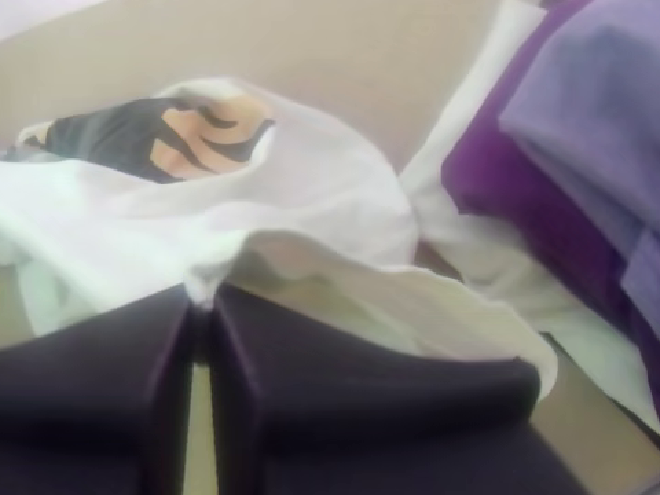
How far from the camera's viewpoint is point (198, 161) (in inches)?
10.54

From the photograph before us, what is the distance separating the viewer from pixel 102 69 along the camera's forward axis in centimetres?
40.5

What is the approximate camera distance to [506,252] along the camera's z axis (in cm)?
24.0

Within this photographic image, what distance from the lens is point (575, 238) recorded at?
7.89 inches

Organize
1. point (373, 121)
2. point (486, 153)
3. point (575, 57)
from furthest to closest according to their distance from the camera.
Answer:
point (373, 121), point (486, 153), point (575, 57)

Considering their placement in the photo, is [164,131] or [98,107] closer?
[164,131]

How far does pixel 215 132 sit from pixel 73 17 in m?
0.33

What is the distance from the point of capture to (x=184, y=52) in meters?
0.38

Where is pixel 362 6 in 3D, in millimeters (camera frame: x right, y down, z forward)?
(33, -183, 334)

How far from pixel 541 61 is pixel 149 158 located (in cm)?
23.4

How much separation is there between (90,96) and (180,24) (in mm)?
119

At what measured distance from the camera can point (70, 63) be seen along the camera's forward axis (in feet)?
1.38

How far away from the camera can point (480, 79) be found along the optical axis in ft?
0.82

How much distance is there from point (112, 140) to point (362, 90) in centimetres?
18.1

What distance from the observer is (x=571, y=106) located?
183mm

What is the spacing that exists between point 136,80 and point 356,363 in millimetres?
413

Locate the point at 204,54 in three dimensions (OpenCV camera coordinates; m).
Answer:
(-0.104, -0.165, 0.370)

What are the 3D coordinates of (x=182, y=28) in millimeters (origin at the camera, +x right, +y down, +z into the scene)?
(-129, -200, 382)

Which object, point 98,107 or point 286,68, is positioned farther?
point 98,107

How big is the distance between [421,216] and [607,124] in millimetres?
116

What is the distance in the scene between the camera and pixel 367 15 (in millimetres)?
331

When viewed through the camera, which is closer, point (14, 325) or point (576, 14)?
point (576, 14)

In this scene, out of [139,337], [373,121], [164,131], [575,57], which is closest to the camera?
[139,337]
